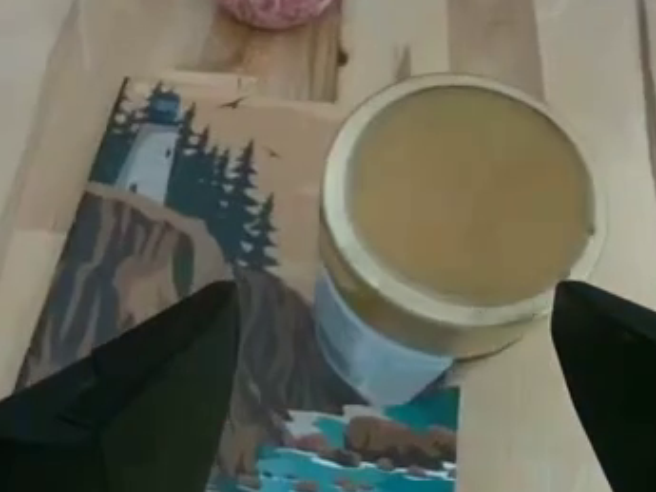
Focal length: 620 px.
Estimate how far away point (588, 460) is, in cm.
21.0
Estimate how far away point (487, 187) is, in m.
0.124
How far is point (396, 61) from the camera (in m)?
0.285
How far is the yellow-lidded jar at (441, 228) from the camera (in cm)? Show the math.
True size: about 5.7 cm
Endpoints: (370, 99), (504, 344)
Size in pixels = sqrt((504 - 370)^2 + (344 - 99)^2) = 279 px
Depth = focal length * true size / size in pixels = 620 * 5.7 / 279 = 12.7 cm
